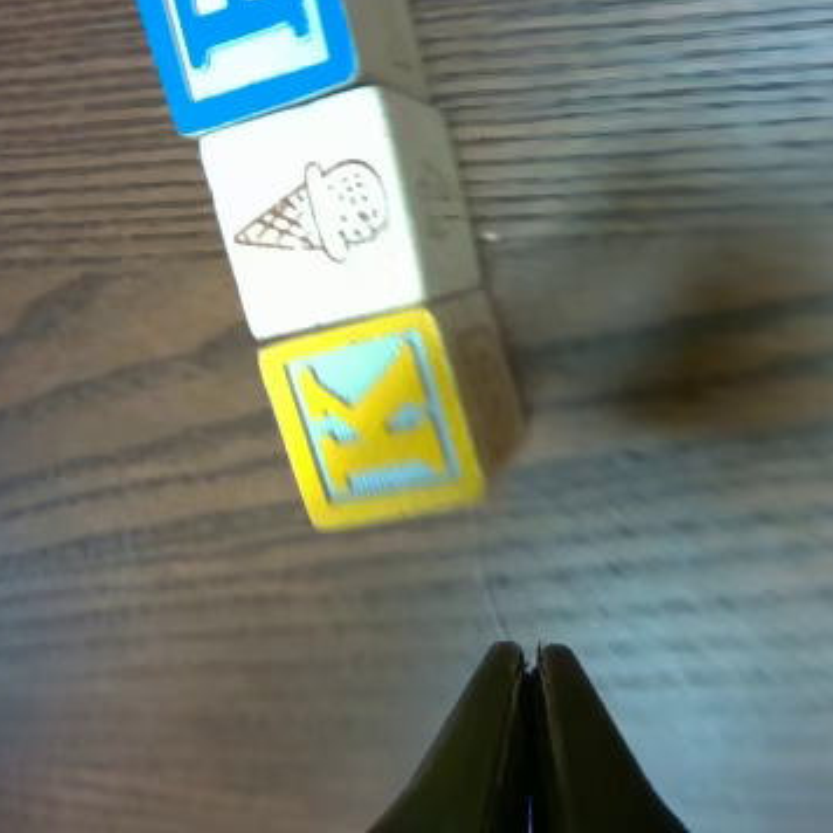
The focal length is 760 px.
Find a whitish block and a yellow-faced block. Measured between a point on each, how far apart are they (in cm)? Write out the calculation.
Whitish block: pixel (333, 179), depth ≈ 10.9 cm
Yellow-faced block: pixel (389, 387), depth ≈ 11.5 cm
Offset in the image plane ≈ 3.1 cm
Depth offset = 11.5 - 10.9 = 0.6 cm
Distance = √(offset in the image plane² + depth offset²) = √(3.1² + 0.6²) = 3.2 cm
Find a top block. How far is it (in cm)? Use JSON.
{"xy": [260, 50], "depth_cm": 10.6}
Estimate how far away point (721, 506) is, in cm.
13.8
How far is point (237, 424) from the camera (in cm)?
15.5
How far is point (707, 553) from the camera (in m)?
0.14
